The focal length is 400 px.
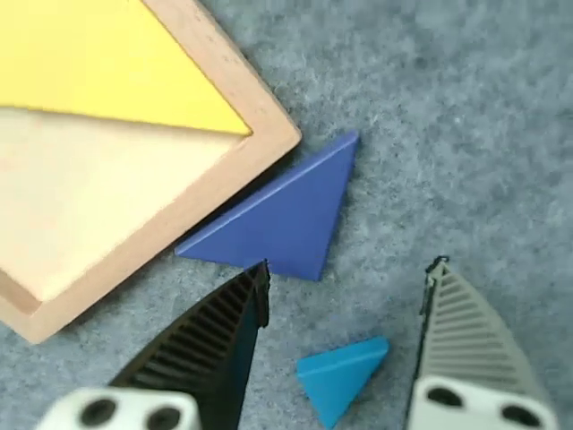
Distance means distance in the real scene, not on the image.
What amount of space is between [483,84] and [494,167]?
0.96 inches

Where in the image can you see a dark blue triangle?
[282, 225]

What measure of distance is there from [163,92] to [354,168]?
5.7 cm

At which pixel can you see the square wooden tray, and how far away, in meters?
(273, 134), 0.109 meters

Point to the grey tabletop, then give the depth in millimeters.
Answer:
(466, 107), 112 millimeters

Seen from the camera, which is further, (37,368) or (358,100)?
(37,368)

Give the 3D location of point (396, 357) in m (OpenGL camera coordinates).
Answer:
(0.041, -0.053, -0.150)

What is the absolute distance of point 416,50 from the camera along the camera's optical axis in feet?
0.348

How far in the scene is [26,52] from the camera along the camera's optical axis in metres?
0.101

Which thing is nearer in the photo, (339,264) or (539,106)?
(539,106)

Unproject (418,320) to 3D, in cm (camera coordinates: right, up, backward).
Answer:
(4.7, -3.7, -14.3)

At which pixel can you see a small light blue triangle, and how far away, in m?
(340, 377), 0.144 m

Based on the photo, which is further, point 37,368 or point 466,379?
point 37,368

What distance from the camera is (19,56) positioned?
102 mm

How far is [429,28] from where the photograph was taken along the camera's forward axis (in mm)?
104

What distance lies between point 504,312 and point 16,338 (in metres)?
0.179

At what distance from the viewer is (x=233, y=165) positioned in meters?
0.114

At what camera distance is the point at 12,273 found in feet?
0.450

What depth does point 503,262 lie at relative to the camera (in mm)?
132

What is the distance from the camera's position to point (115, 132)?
0.116 m

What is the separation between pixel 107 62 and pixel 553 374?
182 millimetres
